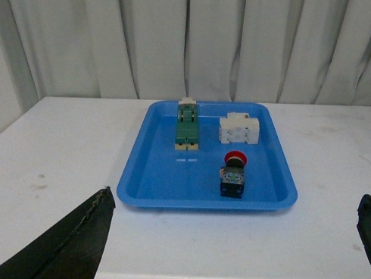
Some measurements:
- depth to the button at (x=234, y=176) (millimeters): 463
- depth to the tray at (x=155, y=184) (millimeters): 505
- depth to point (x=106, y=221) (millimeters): 97
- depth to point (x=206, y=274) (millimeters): 369
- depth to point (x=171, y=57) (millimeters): 686
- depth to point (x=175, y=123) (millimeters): 671
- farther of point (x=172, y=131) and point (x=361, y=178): point (x=172, y=131)
